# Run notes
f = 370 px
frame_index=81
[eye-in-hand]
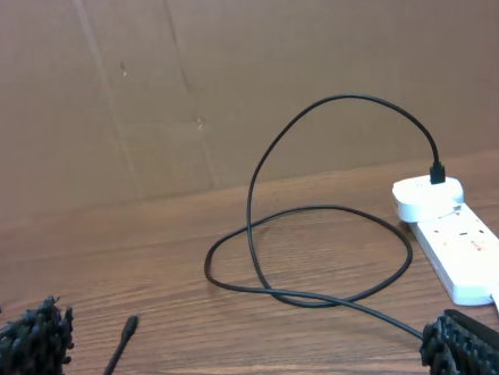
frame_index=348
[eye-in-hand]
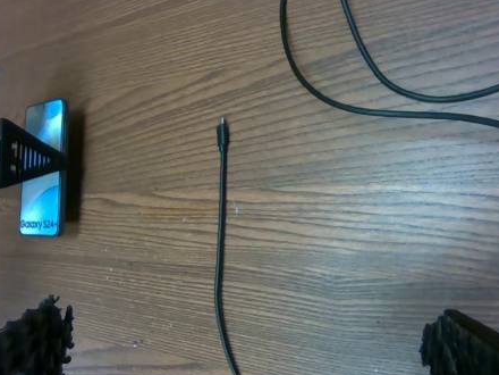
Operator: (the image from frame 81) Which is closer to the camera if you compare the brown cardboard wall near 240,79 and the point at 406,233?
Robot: The point at 406,233
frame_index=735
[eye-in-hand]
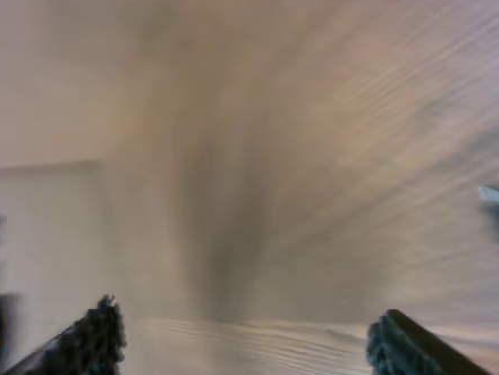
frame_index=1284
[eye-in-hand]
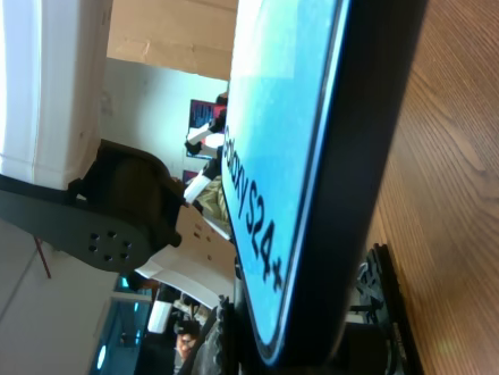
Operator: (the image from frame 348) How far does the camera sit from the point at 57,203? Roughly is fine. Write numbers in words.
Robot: Four hundred eleven millimetres
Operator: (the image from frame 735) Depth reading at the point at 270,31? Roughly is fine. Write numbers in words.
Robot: Two hundred ninety-three millimetres
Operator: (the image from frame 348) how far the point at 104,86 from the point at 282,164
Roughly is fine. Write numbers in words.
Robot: Two hundred fifty-five millimetres
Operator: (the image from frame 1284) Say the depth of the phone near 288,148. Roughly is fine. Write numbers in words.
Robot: Forty-six millimetres
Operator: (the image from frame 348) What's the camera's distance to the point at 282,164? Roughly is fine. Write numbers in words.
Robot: Three hundred twenty-eight millimetres
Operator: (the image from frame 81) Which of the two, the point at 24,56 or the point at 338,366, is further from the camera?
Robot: The point at 24,56
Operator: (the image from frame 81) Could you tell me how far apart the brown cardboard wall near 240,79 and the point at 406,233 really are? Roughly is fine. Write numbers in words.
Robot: Three hundred forty-one millimetres
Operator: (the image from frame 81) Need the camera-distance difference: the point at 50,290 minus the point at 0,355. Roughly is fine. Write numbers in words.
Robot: Four hundred twelve millimetres
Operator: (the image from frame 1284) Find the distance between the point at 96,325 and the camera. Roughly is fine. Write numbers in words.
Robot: Four thousand two hundred ninety-nine millimetres
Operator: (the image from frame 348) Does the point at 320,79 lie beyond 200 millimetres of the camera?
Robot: Yes
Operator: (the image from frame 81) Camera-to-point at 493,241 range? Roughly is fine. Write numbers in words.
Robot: Three hundred forty-two millimetres
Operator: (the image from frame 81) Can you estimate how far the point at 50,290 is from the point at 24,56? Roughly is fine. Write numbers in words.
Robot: Three hundred ninety-five millimetres
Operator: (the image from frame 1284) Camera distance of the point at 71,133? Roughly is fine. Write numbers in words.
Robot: Two hundred thirty-nine millimetres
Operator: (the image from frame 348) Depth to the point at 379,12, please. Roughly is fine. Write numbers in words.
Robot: Three hundred two millimetres
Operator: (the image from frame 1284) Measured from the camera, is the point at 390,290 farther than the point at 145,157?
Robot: Yes
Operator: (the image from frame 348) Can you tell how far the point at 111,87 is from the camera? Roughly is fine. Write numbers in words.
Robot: Four hundred thirty-nine millimetres
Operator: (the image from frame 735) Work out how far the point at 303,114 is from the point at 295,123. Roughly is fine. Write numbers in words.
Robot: Eleven millimetres
